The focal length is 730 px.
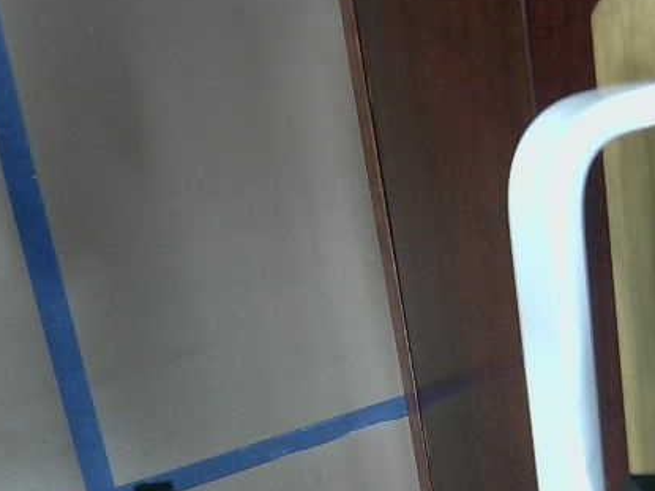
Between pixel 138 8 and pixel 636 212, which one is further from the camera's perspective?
pixel 138 8

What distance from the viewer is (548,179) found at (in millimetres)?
128

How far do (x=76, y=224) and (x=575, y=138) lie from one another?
0.18 m

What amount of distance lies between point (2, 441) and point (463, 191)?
18.2 cm

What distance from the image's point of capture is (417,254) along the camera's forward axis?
27.0cm

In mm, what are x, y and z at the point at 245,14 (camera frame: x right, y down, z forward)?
(-30, -84, 265)

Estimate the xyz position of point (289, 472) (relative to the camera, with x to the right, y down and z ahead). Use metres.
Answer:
(-0.016, 0.094, 0.303)

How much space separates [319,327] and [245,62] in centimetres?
10.8

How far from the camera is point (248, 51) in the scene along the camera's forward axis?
268mm

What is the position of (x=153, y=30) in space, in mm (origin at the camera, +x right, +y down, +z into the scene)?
(-61, -75, 255)

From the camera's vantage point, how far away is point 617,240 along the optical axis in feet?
0.52

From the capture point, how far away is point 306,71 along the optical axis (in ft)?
0.91

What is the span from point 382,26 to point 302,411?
0.508 ft

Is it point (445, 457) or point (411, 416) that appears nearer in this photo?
point (445, 457)

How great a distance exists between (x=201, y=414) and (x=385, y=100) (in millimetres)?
139

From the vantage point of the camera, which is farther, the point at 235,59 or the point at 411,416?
the point at 411,416

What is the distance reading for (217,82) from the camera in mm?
266

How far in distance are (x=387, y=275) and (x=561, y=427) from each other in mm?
164

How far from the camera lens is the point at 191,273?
275 mm

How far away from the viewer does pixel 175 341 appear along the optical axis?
0.909 feet

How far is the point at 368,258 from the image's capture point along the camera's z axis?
300 mm

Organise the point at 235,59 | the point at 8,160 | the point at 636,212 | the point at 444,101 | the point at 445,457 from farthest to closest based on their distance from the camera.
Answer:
the point at 445,457 → the point at 235,59 → the point at 8,160 → the point at 444,101 → the point at 636,212

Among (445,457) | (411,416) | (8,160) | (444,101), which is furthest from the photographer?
(411,416)
